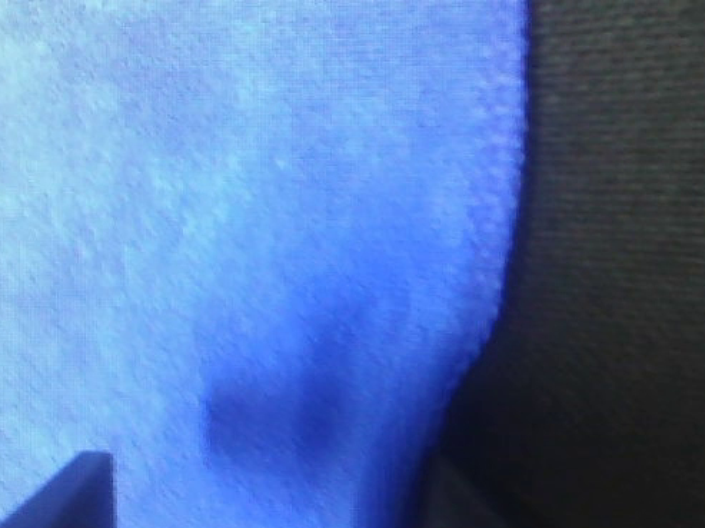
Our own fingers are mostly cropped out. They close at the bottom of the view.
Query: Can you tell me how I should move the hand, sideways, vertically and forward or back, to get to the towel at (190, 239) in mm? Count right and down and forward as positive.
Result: (-13, -42, 16)
